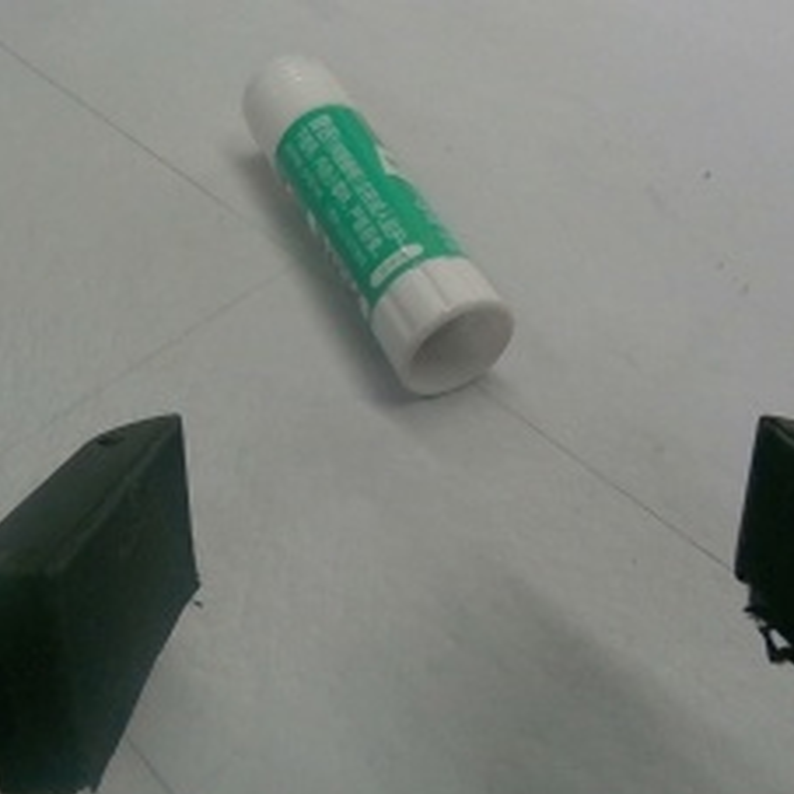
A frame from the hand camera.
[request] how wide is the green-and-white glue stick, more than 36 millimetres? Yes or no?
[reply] No
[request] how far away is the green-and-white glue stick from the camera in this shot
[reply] In camera coordinates, the green-and-white glue stick has a depth of 157 millimetres.
